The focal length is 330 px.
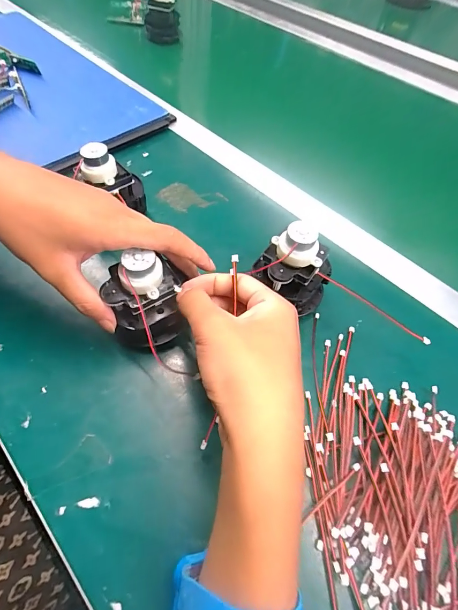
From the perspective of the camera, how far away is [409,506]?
238 mm

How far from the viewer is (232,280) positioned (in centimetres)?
24.3

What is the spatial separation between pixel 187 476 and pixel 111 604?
0.251 ft

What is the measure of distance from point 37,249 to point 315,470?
0.25 metres

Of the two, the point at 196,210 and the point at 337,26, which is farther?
the point at 337,26

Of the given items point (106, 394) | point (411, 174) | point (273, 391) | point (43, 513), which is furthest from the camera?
point (411, 174)

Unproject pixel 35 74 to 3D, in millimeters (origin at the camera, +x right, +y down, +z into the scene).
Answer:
(-297, -354, 469)

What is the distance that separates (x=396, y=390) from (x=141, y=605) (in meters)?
0.23

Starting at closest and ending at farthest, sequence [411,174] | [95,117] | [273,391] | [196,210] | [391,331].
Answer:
[273,391]
[391,331]
[196,210]
[95,117]
[411,174]

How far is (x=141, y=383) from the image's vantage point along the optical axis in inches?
10.87

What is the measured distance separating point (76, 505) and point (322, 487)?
16.7 centimetres

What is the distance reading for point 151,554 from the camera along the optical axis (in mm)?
225

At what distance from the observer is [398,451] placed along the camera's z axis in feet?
0.85

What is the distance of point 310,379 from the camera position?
0.947ft

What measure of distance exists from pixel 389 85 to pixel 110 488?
780 millimetres

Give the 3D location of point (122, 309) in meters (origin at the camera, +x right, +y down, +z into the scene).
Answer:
(-0.086, 0.003, 0.266)

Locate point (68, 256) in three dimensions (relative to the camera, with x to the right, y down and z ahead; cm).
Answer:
(-10.9, -3.4, 21.9)

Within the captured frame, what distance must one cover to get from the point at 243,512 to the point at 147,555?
0.11m

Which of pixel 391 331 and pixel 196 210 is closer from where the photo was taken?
pixel 391 331

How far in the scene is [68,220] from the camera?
208mm

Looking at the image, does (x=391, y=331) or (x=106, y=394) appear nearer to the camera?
(x=106, y=394)

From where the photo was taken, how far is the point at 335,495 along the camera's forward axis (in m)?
0.24

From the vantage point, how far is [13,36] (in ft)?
1.80
